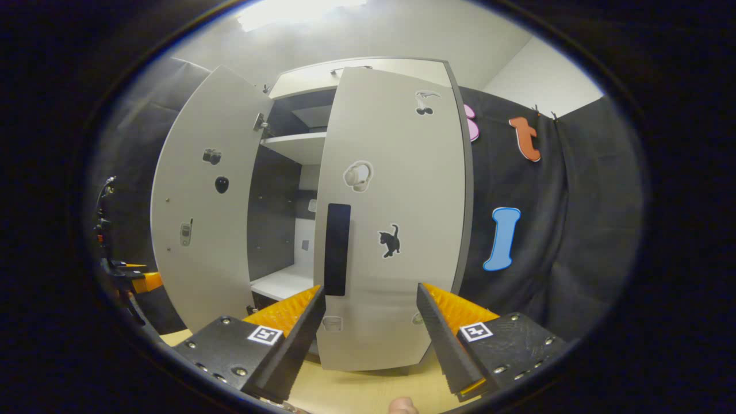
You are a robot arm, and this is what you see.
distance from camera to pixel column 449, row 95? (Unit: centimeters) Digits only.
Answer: 29.8
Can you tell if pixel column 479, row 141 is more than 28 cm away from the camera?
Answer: Yep.
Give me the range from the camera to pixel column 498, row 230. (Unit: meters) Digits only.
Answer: 0.635
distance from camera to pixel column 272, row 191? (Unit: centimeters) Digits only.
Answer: 49.5
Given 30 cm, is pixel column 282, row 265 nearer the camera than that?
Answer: Nope.
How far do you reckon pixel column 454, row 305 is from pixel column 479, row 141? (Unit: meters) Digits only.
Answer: 0.794
